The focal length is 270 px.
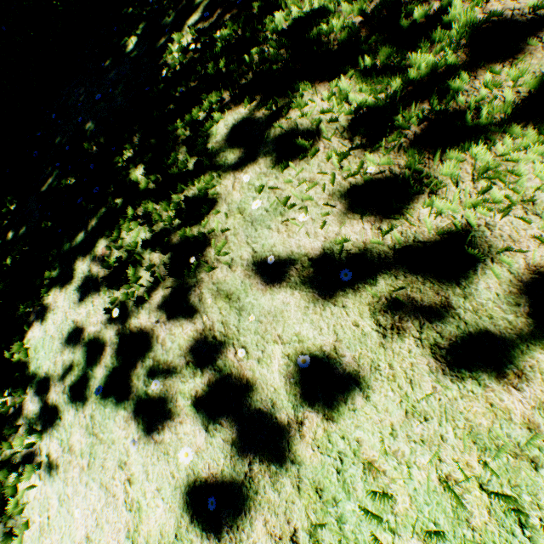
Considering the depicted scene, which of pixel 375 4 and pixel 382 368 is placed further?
pixel 375 4

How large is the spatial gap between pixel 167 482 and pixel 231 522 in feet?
1.75

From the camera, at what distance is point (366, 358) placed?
62.8 inches

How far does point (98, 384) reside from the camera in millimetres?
2434

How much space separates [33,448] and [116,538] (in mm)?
1384

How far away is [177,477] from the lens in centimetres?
184

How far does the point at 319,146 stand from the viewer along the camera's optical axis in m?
2.13

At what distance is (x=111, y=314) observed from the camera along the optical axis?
2643 millimetres

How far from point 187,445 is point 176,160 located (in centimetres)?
259

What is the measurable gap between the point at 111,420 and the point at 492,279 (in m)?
2.88

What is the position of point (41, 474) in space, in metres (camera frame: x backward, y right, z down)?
(-2.43, -2.06, 1.81)

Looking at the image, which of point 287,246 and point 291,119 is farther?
point 291,119

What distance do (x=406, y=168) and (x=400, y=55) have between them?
3.26 ft

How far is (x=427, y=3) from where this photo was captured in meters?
2.13

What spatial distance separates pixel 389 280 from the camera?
1667mm

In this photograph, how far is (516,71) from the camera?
166 centimetres

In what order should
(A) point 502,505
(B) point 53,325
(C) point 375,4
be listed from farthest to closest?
(B) point 53,325, (C) point 375,4, (A) point 502,505

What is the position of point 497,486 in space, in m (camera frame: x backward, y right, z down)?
(-1.24, 1.02, 0.97)

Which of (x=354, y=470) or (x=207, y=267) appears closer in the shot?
(x=354, y=470)

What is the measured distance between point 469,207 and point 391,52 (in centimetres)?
146

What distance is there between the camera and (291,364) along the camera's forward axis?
1.76 metres

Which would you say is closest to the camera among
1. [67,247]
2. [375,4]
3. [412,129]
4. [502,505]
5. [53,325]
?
[502,505]

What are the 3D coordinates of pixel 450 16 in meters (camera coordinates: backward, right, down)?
(-1.94, 1.27, -1.82)
